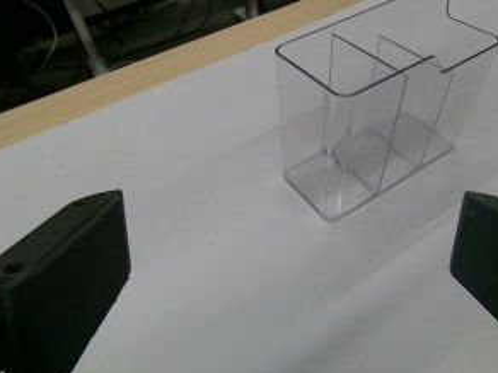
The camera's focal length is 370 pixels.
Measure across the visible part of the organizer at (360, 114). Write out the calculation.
Real size ≈ 14.1 cm
Opposite edges: (282, 148), (482, 31)
Apparent size = sqrt((482 - 282)^2 + (148 - 31)^2) = 232 px
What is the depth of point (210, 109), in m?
0.34
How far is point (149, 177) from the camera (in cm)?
28.8
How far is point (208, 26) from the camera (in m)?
1.75
